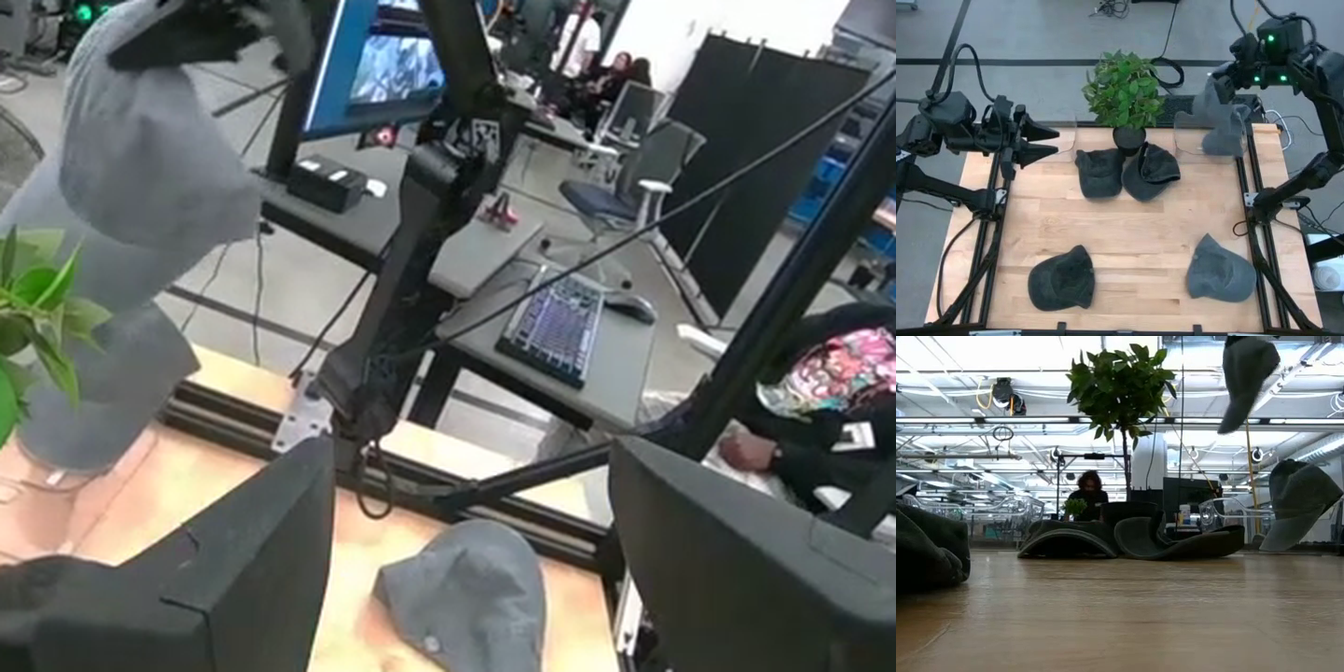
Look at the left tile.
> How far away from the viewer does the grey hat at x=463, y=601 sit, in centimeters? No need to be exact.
71cm
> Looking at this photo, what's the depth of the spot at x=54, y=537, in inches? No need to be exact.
24in
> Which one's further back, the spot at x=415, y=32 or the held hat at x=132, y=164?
The spot at x=415, y=32
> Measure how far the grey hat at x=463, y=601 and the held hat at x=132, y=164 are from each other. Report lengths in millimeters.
525mm
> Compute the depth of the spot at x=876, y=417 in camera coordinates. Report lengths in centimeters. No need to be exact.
149cm
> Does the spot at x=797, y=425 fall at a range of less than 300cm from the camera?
Yes
